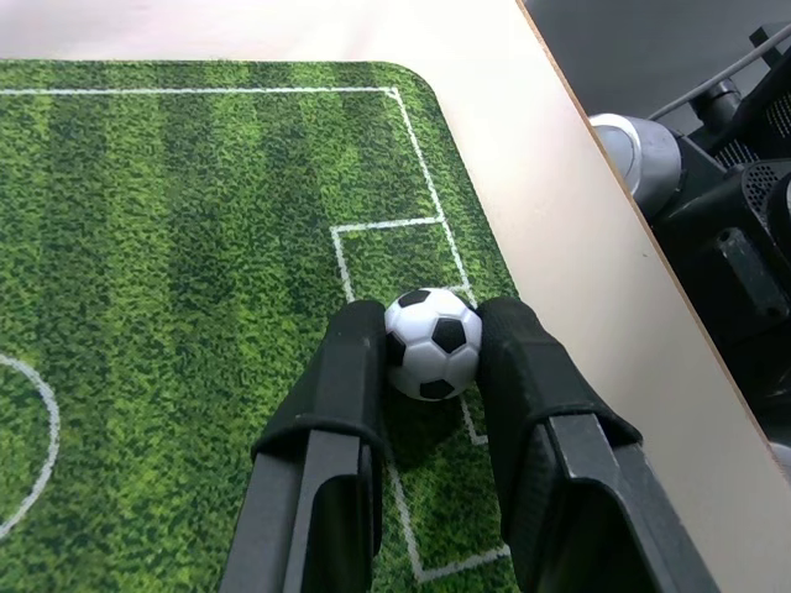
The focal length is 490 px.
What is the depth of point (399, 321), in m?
0.087
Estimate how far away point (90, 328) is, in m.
0.098
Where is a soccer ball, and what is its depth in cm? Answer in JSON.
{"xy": [431, 344], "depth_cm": 8.4}
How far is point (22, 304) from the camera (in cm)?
9.8
